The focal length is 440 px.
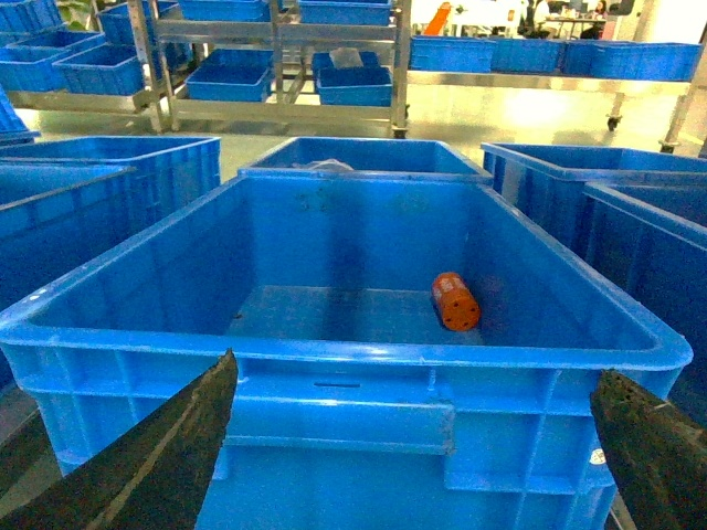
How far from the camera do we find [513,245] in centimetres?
41.7

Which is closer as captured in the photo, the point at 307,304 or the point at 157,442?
the point at 157,442

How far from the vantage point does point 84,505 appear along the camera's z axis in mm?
60

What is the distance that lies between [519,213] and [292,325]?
285 millimetres

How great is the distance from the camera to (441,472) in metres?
0.219

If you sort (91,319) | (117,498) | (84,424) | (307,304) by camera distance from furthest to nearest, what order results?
(307,304) → (91,319) → (84,424) → (117,498)

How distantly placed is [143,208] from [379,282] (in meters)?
0.380

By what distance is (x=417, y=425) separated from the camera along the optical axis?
7.64 inches

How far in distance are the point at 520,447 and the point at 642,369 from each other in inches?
2.58

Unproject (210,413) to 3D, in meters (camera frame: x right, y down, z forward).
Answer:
(-0.030, 0.028, 0.088)

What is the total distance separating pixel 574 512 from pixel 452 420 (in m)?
0.100

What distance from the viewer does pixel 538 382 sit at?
19.1 centimetres

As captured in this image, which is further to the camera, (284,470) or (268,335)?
(268,335)

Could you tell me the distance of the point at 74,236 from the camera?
1.600ft

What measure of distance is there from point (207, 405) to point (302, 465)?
145 millimetres

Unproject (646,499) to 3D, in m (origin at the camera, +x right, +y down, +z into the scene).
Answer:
(0.053, 0.042, 0.082)

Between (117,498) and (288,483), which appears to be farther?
(288,483)

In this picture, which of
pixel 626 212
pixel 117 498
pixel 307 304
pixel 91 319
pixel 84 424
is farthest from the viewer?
pixel 307 304

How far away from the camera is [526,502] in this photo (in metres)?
0.229

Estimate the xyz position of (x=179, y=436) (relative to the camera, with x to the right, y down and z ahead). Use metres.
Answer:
(-0.032, 0.028, 0.077)

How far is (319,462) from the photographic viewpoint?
0.214 m

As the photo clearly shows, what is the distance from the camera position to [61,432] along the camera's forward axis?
0.224 m

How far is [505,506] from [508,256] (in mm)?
250
